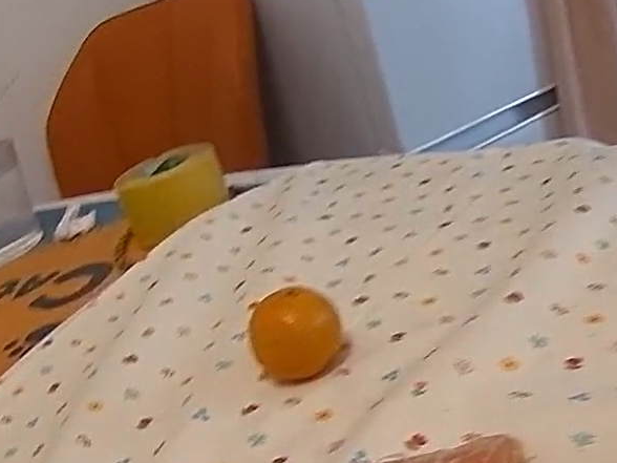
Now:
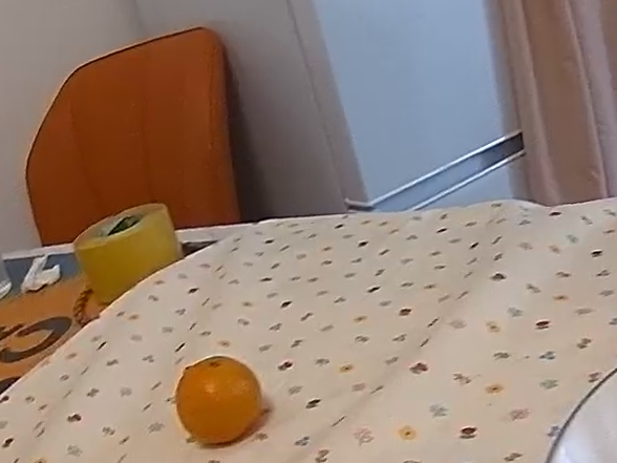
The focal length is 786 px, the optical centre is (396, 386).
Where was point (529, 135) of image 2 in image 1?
[563, 90]
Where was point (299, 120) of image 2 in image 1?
[332, 71]
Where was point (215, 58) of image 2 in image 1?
[244, 11]
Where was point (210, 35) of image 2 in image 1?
out of view
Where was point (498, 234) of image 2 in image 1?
[572, 170]
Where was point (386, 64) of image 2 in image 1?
[422, 15]
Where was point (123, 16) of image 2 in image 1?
out of view
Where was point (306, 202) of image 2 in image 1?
[339, 155]
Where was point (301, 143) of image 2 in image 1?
[334, 95]
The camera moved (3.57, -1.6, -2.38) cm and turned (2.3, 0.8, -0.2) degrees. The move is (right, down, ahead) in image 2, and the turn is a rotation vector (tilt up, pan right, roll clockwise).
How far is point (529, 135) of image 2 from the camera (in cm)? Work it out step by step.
Same point in image 1: (563, 90)
Lens distortion: too large to triangulate
Depth by eye: about 120.2 cm
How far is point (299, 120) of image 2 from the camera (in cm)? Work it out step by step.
Same point in image 1: (332, 71)
Lens distortion: too large to triangulate
Depth by eye: about 105.2 cm
